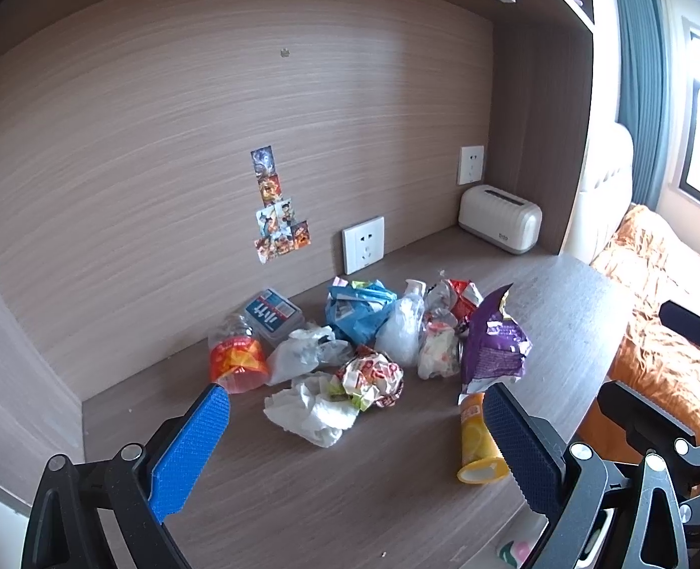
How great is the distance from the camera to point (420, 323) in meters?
0.37

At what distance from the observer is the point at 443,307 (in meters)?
0.40

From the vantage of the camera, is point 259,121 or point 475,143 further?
point 475,143

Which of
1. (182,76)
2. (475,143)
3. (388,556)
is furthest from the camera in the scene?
(475,143)

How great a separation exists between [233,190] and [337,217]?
0.17 m

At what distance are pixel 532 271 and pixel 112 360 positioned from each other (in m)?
0.73

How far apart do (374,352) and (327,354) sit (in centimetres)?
5.6

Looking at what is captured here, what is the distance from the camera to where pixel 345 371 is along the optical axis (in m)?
0.31

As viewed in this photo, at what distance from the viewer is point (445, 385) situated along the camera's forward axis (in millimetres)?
343

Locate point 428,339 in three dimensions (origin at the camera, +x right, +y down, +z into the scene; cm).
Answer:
(9.3, 6.4, 35.5)

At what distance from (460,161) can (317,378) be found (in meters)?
0.51

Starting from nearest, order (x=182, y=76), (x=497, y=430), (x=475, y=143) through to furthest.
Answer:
(x=497, y=430) → (x=182, y=76) → (x=475, y=143)

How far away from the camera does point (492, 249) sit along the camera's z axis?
585mm

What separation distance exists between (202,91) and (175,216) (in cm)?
15.3

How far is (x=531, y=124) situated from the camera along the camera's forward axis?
0.50 meters

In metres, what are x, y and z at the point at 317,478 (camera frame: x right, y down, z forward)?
(-0.034, 0.192, 0.263)

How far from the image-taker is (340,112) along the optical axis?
1.262ft

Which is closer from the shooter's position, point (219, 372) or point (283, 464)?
point (283, 464)

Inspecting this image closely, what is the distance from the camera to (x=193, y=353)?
40.5 centimetres

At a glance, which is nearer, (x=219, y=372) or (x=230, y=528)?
(x=230, y=528)

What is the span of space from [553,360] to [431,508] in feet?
0.87

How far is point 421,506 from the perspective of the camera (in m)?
0.23

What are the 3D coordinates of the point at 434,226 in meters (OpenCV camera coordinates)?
(0.178, -0.124, 0.629)
